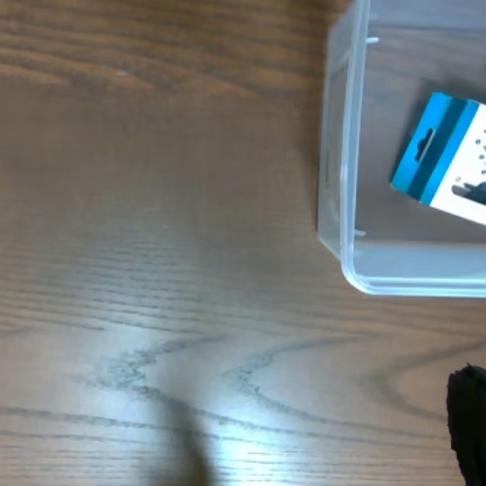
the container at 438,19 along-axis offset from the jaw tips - 31 centimetres
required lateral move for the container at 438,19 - Right
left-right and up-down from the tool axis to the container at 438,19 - Right: 16 centimetres, up: 5 centimetres
